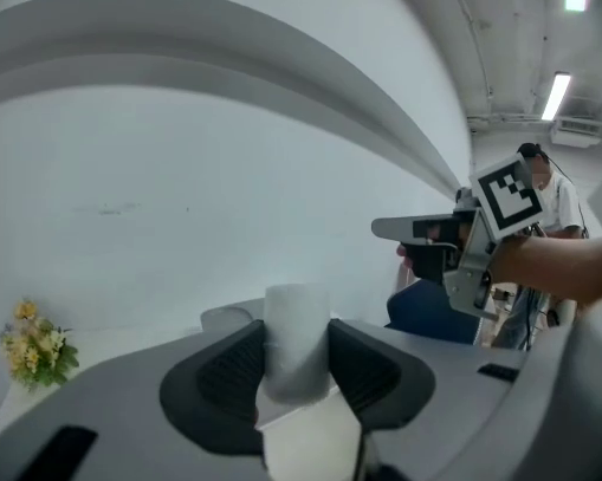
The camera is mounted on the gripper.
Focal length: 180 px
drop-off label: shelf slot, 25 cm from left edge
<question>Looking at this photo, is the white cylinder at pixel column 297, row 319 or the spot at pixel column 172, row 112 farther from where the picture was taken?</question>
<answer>the spot at pixel column 172, row 112</answer>
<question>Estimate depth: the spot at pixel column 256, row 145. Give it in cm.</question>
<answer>42.4 cm</answer>
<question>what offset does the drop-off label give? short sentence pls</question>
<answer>The label gives 25 cm from the left edge.</answer>
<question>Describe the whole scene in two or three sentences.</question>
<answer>A wide-angle view shows dark gripper jaws around a white cylindrical object, with a pale wall behind and yellow flowers at the left. On the right, an arm reaches in with a hand-held device carrying a black-and-white square marker. A person in a light top and dark cap stands further back under ceiling lights.</answer>
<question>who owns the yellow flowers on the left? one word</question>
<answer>Unknown</answer>
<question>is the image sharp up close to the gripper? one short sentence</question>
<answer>No, the area around the gripper jaws looks soft and blurry.</answer>
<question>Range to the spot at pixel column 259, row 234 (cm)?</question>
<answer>48.1 cm</answer>
